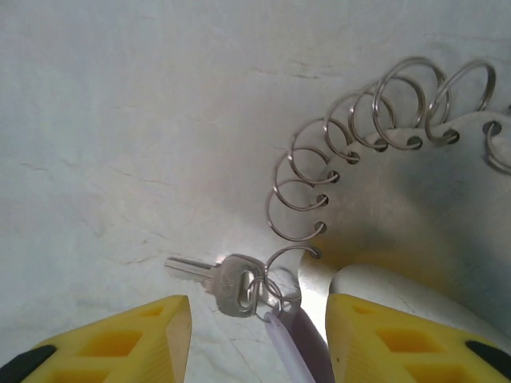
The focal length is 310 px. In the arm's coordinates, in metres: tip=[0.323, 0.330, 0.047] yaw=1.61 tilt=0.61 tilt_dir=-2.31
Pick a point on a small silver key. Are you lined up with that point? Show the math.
Small silver key: pixel (232, 282)
Going straight down, the gripper lands at: (294, 278)
Error right in the image ≈ -0.029 m
Error up in the image ≈ -0.006 m
Image right, in the arm's axes = (cos(yaw), sin(yaw)) = (cos(1.61), sin(1.61)) = (-0.039, 0.999)
Image up, in the arm's axes = (-sin(yaw), cos(yaw)) = (-0.999, -0.039)
Move = error right · image right + error up · image up = -0.029 · (-0.039, 0.999) + (-0.006) · (-0.999, -0.039) = (0.007, -0.029) m
Goal = tip + move = (0.323, 0.330) + (0.007, -0.029) = (0.330, 0.301) m
Length of the move = √(0.007² + (-0.029)²) = 0.030 m
Lined up (within 0.02 m)? 0.030 ≥ 0.02, so no
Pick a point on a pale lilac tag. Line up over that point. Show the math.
Pale lilac tag: pixel (287, 344)
Going straight down, the gripper lands at: (294, 278)
Error right in the image ≈ -0.002 m
Error up in the image ≈ -0.026 m
Image right, in the arm's axes = (cos(yaw), sin(yaw)) = (cos(1.61), sin(1.61)) = (-0.039, 0.999)
Image up, in the arm's axes = (-sin(yaw), cos(yaw)) = (-0.999, -0.039)
Move = error right · image right + error up · image up = -0.002 · (-0.039, 0.999) + (-0.026) · (-0.999, -0.039) = (0.026, -0.001) m
Goal = tip + move = (0.323, 0.330) + (0.026, -0.001) = (0.349, 0.329) m
Length of the move = √(0.026² + (-0.001)²) = 0.026 m
Lined up before the move (within 0.02 m)? 0.026 ≥ 0.02, so no
